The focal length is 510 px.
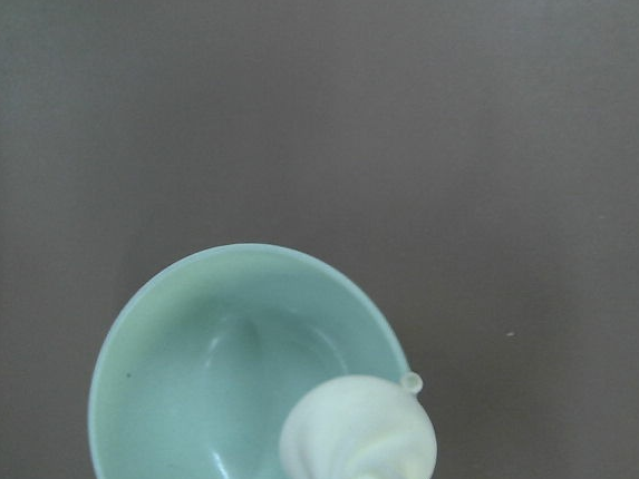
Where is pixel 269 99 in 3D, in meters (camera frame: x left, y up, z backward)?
(0.028, 0.078, -0.287)

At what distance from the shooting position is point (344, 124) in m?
0.28

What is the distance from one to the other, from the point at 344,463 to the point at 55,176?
252 millimetres

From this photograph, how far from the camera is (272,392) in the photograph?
248 millimetres

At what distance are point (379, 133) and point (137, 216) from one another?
0.14m

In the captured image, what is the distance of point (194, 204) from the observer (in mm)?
286

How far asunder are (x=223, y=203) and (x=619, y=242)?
0.20 m

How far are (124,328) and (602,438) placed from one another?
8.64 inches

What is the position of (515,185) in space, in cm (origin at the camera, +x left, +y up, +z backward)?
(-9.7, 2.7, -25.6)

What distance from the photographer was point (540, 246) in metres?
0.25

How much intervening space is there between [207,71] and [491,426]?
0.791ft

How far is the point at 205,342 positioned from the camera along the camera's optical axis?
0.25 metres

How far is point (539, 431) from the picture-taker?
0.24m

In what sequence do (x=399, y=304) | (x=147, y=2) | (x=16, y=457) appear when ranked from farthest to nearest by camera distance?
(x=147, y=2), (x=16, y=457), (x=399, y=304)

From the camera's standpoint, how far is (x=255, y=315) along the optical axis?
247mm

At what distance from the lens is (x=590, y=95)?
256mm

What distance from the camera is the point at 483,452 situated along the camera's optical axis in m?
0.24

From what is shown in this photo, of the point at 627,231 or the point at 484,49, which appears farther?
the point at 484,49

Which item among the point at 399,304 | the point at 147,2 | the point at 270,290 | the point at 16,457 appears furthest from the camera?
the point at 147,2

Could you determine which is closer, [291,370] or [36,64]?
[291,370]

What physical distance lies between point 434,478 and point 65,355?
209mm

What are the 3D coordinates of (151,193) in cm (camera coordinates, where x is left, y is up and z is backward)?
(9.6, 2.6, -29.2)

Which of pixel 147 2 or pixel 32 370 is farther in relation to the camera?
pixel 147 2
